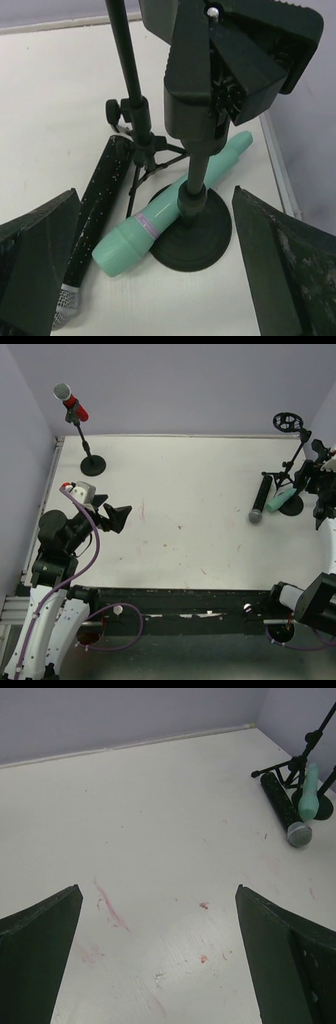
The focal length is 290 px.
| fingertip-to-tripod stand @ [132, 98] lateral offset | 2.0 centimetres to the left |
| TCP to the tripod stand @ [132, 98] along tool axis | 10.4 centimetres |
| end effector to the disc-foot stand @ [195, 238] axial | 7.0 centimetres |
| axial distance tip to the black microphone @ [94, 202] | 10.2 centimetres |
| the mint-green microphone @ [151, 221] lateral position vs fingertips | 1.1 centimetres to the left |
